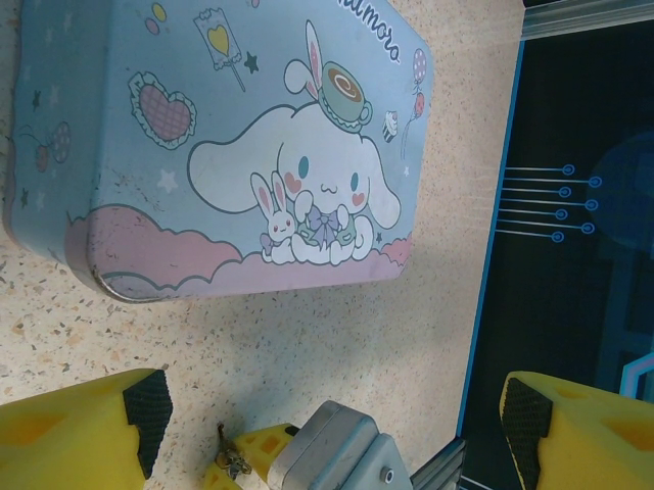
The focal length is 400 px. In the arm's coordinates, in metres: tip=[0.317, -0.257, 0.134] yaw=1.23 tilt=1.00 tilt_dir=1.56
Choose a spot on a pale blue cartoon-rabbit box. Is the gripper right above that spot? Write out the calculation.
Pale blue cartoon-rabbit box: at (226, 134)
Where the gripper would land: (88, 295)
Error right in the image: about 0.013 m
Error up in the image: about 0.061 m
Image right, in the arm's axes = (cos(yaw), sin(yaw)) = (cos(1.23), sin(1.23)) = (0.334, 0.942)
Image up, in the arm's axes = (-sin(yaw), cos(yaw)) = (-0.942, 0.334)
Move = error right * image right + error up * image up = 0.013 * (0.334, 0.942) + 0.061 * (-0.942, 0.334) = (-0.053, 0.033) m
New position = tip + move = (0.317, -0.257) + (-0.053, 0.033) = (0.264, -0.224) m
Length of the move = sqrt((-0.053)^2 + 0.033^2) = 0.062 m
Lined up (within 0.02 m)? 0.062 >= 0.02, so no
